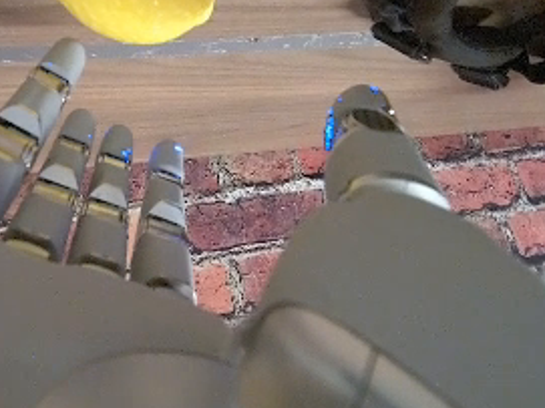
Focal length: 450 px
Tell me how far it is between pixel (475, 167) and pixel (184, 121). (Unit: millimetres)
A straight line from pixel (475, 167) to pixel (184, 121) would be 481 millimeters long.

Which one is more distant from the lens: pixel (395, 91) or pixel (218, 17)?
Between pixel (395, 91) and pixel (218, 17), the object deeper in the scene is pixel (395, 91).

What's the camera depth reading for pixel (105, 69) (millimetres)?
The distance from the camera to pixel (105, 69) comes out to 275 millimeters.

Estimate the true distance between pixel (477, 101) and pixel (276, 220). (Unit: millimetres)
Going straight from pixel (477, 101) to pixel (276, 220) covers 255 millimeters.

I want to know how far pixel (276, 220) is from the camera. (Unit: millimetres)
From where the picture was taken, pixel (276, 220) is about 590 millimeters away.

Quick one: pixel (477, 101) nearer the lens than pixel (184, 121)? Return a boolean.
False

